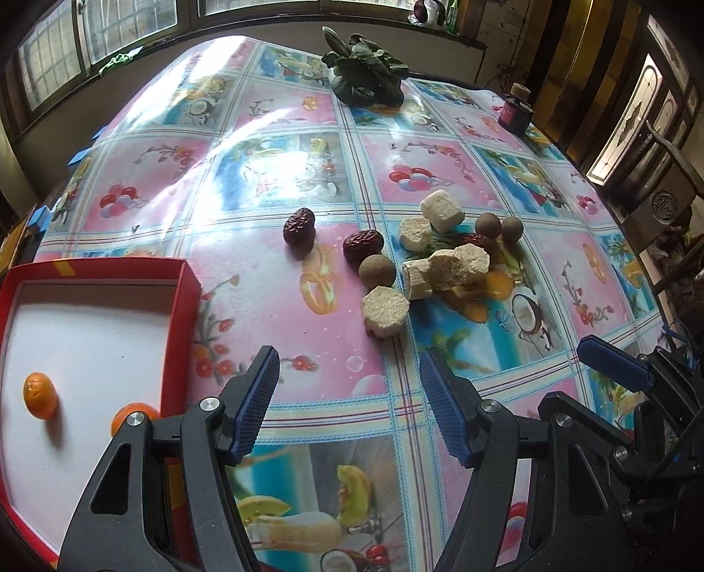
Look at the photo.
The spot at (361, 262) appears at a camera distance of 17.9 cm.
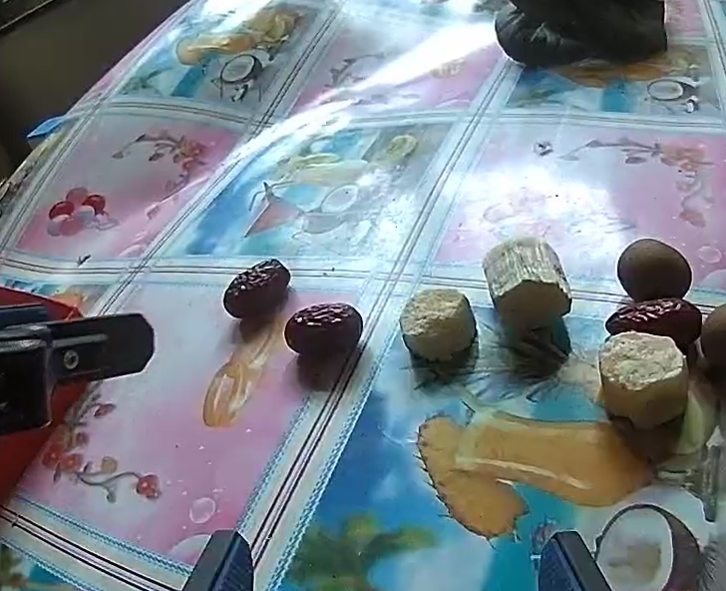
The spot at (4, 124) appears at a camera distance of 183.8 cm.
